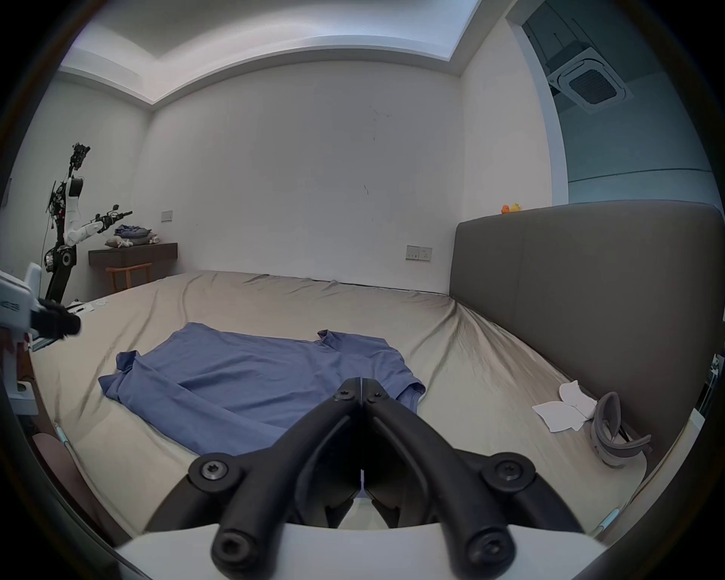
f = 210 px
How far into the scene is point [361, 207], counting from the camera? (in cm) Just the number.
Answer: 135.9
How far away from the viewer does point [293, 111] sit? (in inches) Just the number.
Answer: 46.7
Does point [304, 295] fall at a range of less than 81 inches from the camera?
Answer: Yes.
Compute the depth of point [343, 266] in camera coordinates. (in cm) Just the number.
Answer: 144.7
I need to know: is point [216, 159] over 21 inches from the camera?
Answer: Yes.
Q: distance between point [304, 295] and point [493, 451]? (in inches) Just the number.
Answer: 39.4
